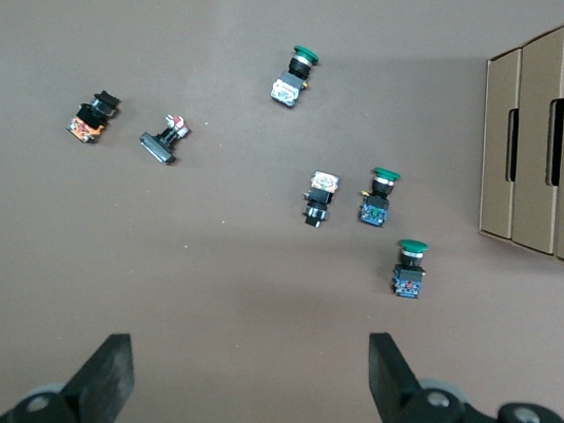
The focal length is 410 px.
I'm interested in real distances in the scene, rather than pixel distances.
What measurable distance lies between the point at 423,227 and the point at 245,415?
39.2cm

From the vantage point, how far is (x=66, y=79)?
58.2cm

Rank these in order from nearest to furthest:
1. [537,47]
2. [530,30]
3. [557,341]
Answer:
[537,47]
[530,30]
[557,341]

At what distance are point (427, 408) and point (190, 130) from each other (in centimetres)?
53.7

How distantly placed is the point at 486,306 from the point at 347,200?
0.26 metres

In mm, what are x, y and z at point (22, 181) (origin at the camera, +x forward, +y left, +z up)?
(602, 390, 44)

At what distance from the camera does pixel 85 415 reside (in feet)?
0.38

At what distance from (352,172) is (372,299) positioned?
7.42 inches

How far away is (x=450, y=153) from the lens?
57.8 centimetres

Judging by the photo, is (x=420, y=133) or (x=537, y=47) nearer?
(x=537, y=47)

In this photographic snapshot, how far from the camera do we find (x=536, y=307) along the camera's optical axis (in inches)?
23.62

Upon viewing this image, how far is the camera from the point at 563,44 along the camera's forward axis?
15.93 inches

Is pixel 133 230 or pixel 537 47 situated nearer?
pixel 537 47

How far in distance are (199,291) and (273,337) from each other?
13.0 centimetres

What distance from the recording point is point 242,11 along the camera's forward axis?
1.847ft

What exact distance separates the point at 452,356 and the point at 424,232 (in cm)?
19.1

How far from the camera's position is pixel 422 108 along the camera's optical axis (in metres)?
0.57

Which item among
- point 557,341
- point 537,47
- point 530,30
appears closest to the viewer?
point 537,47

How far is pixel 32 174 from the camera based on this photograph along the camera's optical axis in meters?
0.60

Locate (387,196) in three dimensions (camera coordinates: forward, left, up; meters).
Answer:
(0.588, -0.151, 0.022)

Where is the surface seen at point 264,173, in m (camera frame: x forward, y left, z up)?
(0.589, 0.026, 0.055)

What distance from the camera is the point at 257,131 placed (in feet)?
1.91
